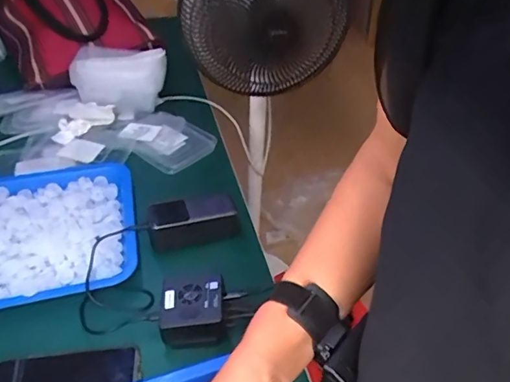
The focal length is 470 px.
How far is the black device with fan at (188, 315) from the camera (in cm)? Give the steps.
Edges: (192, 274), (192, 347)
Real size ≈ 9.1 cm
Size in the image = 347 − 274 = 73 px
Distance = focal length × real size ÷ size in the image = 470 × 9.1 ÷ 73 = 58.6 cm
